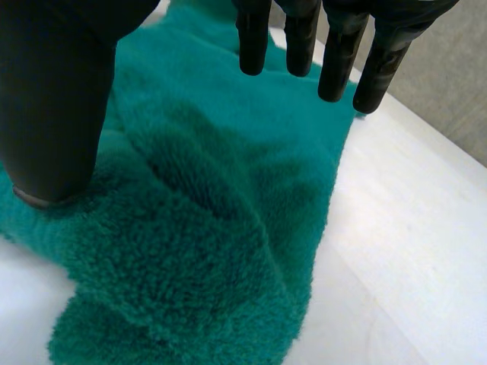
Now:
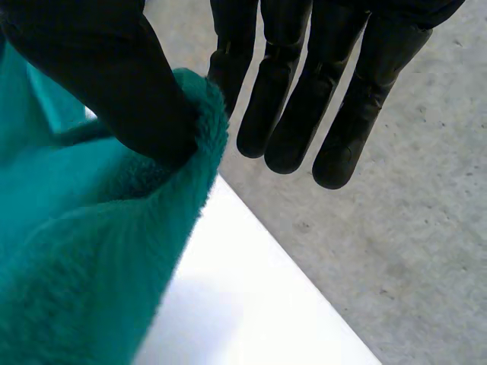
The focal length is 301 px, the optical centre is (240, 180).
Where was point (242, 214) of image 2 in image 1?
[483, 171]
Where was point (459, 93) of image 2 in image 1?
out of view
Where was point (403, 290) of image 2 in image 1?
out of view
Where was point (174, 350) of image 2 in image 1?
out of view
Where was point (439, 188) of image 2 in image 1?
out of view
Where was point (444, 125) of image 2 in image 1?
out of view
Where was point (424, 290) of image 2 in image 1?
out of view
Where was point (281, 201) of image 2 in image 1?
out of view
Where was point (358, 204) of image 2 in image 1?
out of view
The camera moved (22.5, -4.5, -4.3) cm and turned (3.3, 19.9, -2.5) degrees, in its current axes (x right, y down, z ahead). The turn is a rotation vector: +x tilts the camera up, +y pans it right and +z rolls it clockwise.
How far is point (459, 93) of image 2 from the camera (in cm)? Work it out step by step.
In image 1: out of view, so can't triangulate
Depth by eye: about 51.8 cm
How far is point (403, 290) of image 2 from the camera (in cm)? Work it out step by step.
In image 1: out of view, so can't triangulate
Depth by eye: about 57.9 cm
